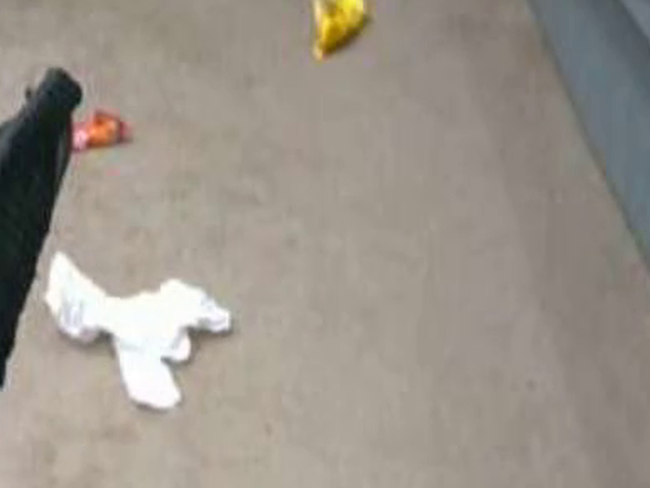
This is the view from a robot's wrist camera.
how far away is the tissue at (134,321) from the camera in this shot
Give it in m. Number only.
0.708

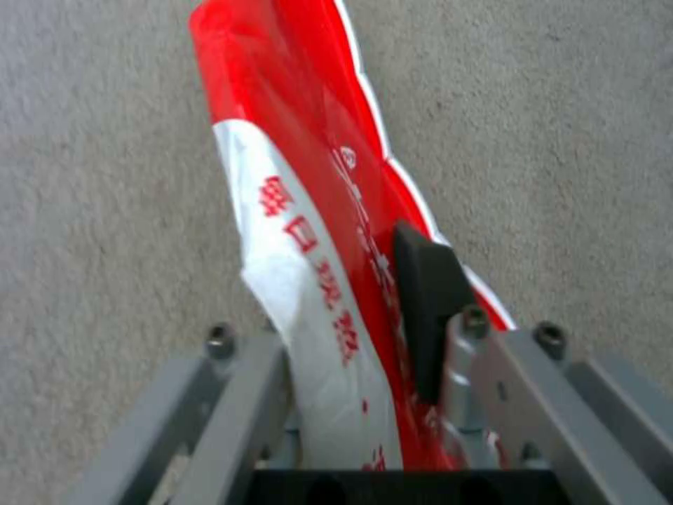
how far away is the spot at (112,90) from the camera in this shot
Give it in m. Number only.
0.134

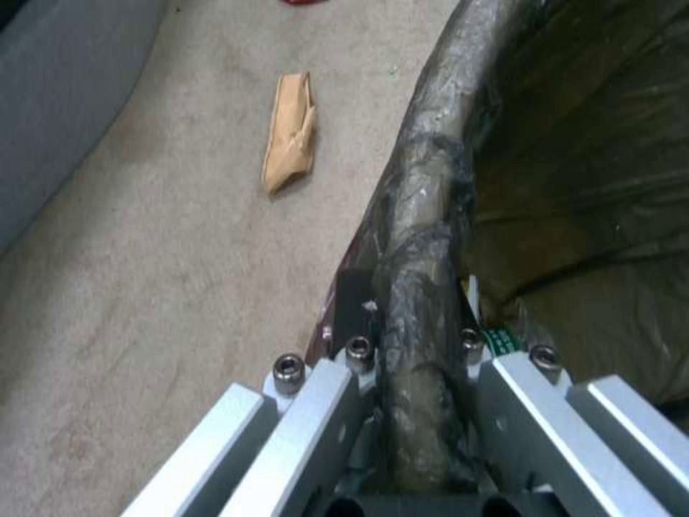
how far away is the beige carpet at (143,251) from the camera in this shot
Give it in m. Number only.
0.538

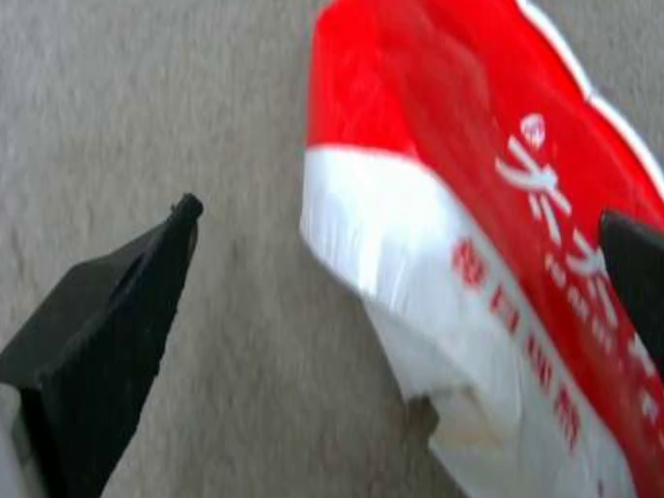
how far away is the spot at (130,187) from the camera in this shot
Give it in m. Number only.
0.146

